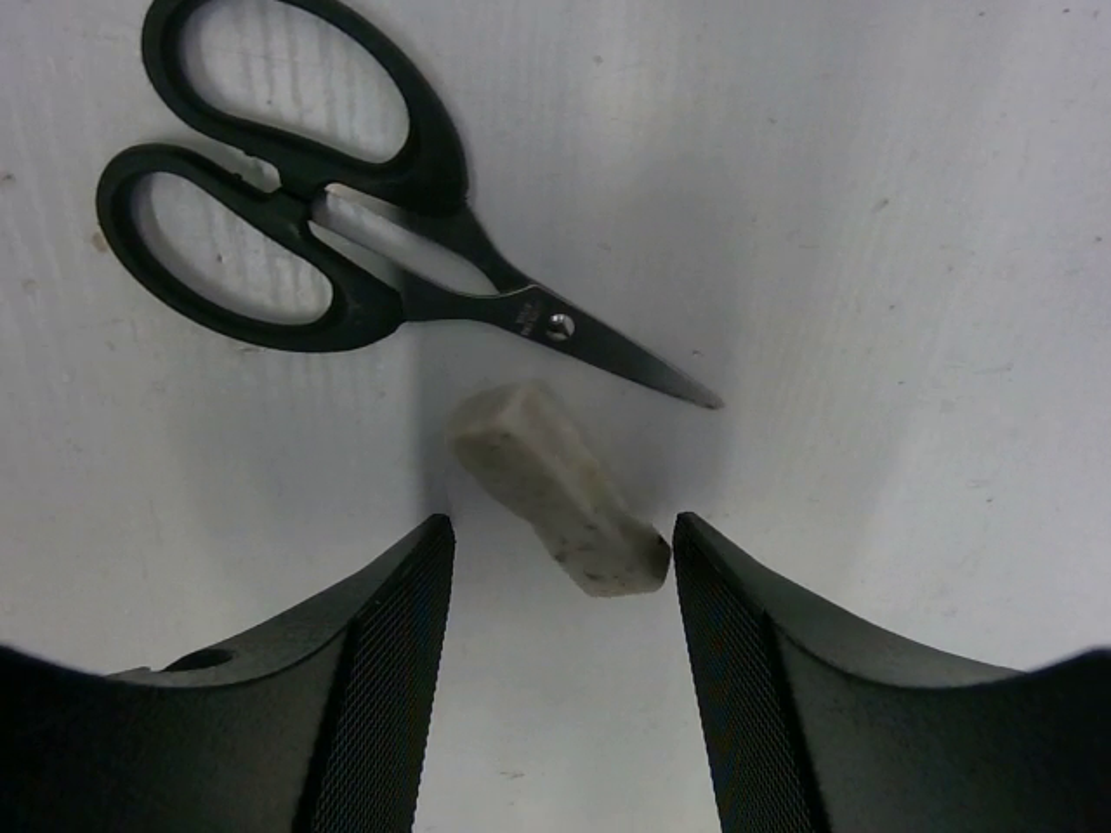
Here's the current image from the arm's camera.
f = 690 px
Question: need width of the speckled white eraser at 514,438
Answer: 1.9 cm.

Question: Could you estimate how far the scissors at 422,181 is from the camera?
Answer: 11.4 cm.

Question: Compute the real length of the speckled white eraser at 514,438.
Answer: 5.3 cm.

Question: Taking depth into account, what's the distance between the scissors at 422,181 and the speckled white eraser at 514,438?
Answer: 4.9 cm.

